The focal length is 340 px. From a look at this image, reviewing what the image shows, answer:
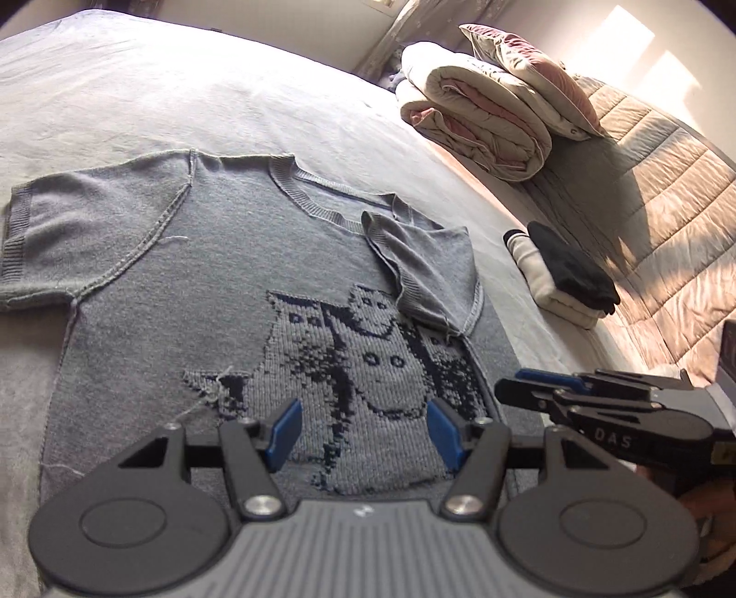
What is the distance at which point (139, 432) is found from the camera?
0.139 m

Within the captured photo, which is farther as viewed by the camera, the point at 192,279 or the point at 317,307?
the point at 317,307

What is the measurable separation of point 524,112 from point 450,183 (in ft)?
1.750

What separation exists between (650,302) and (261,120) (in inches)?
37.95

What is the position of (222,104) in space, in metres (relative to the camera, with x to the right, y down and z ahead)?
(-0.218, -0.342, 0.423)

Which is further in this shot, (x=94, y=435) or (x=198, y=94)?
(x=198, y=94)

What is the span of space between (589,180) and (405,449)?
44.56 inches

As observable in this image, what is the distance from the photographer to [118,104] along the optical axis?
0.984ft

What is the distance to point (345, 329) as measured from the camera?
24.9cm

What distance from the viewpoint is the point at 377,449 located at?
19.9 centimetres

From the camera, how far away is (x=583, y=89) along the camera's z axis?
0.953 m

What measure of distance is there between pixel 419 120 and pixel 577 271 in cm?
67.0

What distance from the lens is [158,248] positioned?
0.211m

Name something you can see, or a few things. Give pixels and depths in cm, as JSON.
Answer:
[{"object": "rolled duvet", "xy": [488, 120], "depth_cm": 87.0}, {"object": "sweater", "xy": [193, 295], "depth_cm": 20.2}]

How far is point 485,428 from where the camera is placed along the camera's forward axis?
0.097 metres

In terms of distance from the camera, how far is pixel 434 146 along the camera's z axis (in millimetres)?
825

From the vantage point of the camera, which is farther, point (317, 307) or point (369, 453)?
point (317, 307)

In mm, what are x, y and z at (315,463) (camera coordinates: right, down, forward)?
(-26, 76, 176)
